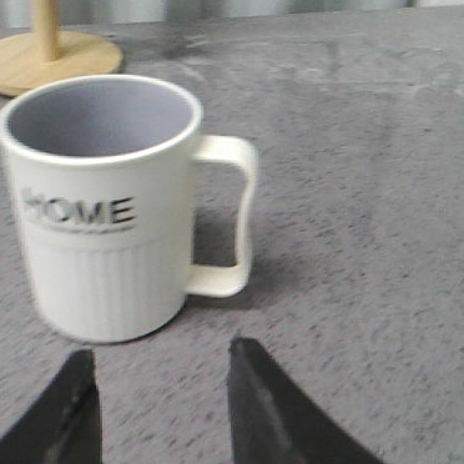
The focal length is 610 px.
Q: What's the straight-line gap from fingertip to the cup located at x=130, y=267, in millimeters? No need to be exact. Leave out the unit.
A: 142
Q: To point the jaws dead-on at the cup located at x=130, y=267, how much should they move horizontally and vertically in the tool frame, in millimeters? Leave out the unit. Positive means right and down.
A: (-14, 38)
